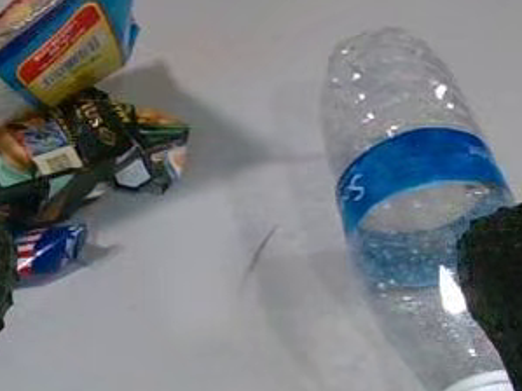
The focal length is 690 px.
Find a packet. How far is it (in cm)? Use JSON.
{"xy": [39, 166], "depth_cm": 26.6}
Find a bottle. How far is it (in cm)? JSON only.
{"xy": [418, 175], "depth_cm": 20.4}
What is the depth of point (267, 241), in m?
0.254
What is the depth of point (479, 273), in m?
0.098
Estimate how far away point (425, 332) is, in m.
0.196
